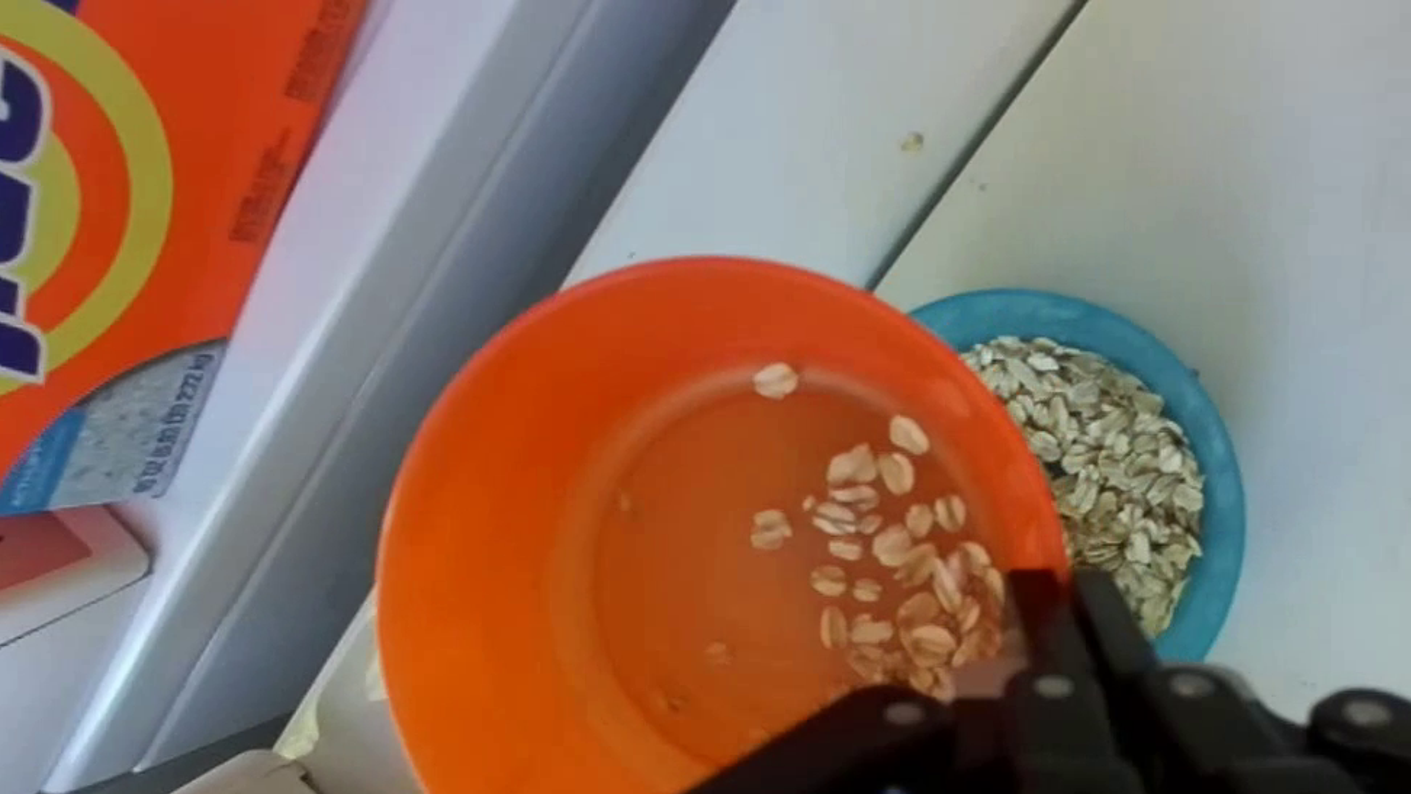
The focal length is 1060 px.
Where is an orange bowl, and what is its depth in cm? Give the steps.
Location: (492, 579)
Opposite edges: (381, 662), (986, 389)
Apparent size = √((986 - 381)² + (662 - 389)²) = 664 px
Actual size ≈ 11.3 cm
Depth = focal length × actual size / apparent size = 1060 × 11.3 / 664 = 18.0 cm
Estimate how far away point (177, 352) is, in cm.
37.7
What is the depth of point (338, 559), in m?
0.485
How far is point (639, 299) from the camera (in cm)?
17.0
